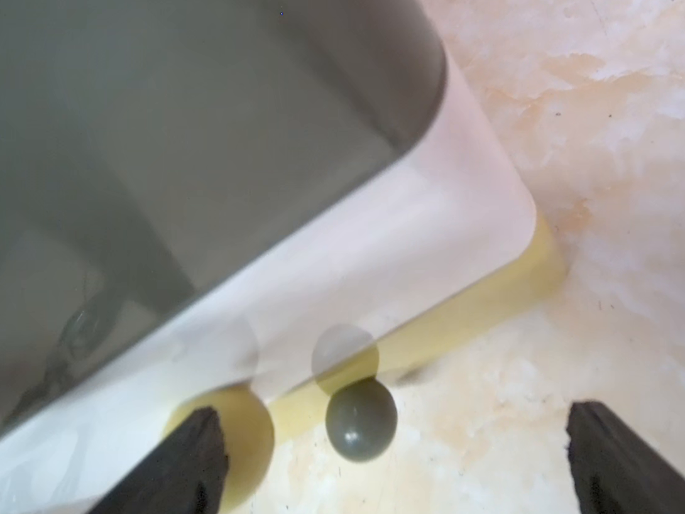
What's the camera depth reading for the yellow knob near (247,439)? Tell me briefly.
10.7 centimetres or so.

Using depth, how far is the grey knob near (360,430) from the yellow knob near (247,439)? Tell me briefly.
6.2 centimetres

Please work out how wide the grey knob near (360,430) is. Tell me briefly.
Looks like 2.8 centimetres.

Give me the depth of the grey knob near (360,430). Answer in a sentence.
It's roughly 15.9 centimetres from the lens.

